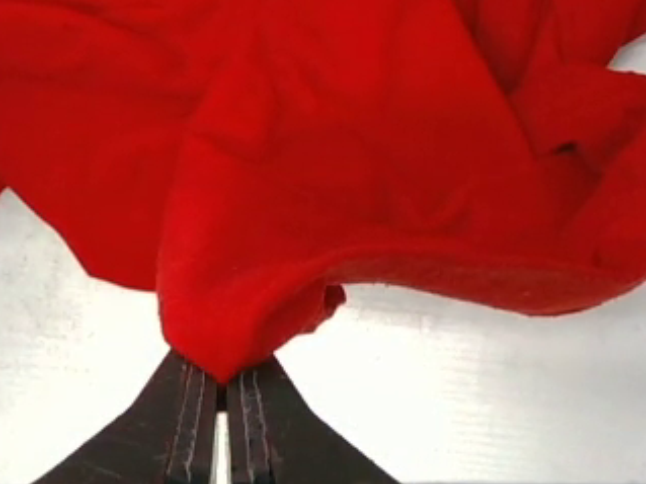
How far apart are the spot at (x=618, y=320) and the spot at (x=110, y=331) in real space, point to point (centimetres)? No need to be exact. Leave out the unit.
23
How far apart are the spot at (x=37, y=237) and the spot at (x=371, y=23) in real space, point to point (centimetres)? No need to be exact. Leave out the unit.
19
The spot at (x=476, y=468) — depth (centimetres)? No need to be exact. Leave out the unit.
35
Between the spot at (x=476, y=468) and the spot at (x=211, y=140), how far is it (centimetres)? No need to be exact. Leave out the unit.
18
